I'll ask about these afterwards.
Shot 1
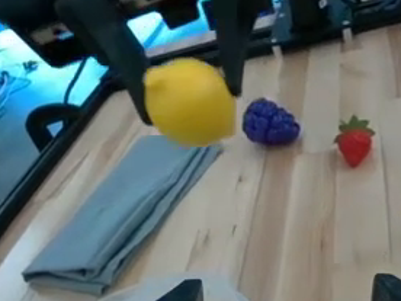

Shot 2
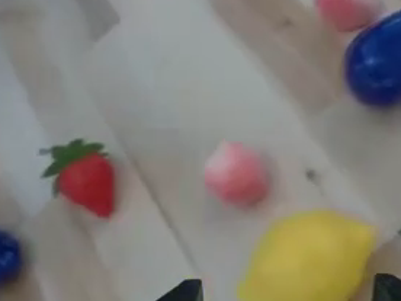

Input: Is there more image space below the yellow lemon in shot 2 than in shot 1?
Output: no
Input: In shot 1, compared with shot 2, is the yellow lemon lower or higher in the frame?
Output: higher
